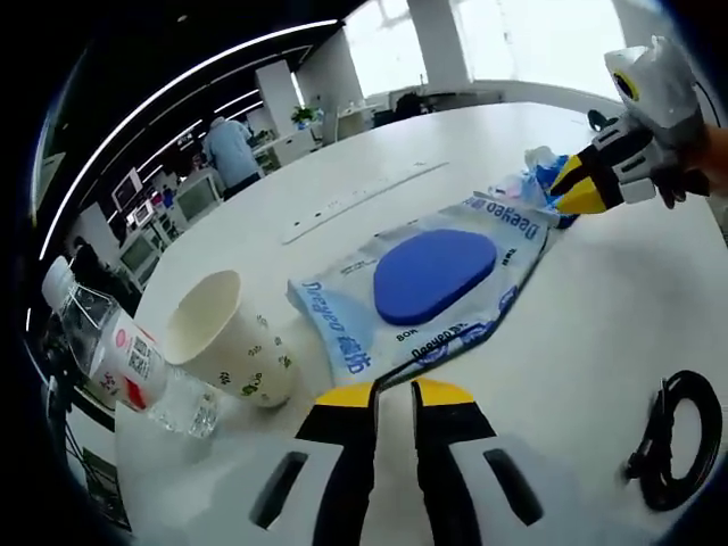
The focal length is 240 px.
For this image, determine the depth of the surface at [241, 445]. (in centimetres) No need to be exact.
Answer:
About 12 cm from the camera.
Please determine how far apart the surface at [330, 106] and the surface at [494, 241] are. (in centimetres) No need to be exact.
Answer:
That's roughly 576 cm.
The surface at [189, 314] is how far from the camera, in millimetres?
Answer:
Roughly 120 mm from the viewpoint.
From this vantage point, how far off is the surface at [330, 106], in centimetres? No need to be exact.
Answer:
That's 425 cm.
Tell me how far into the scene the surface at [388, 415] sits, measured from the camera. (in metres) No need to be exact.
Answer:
It's 0.12 m away.
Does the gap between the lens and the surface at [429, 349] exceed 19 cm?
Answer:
no
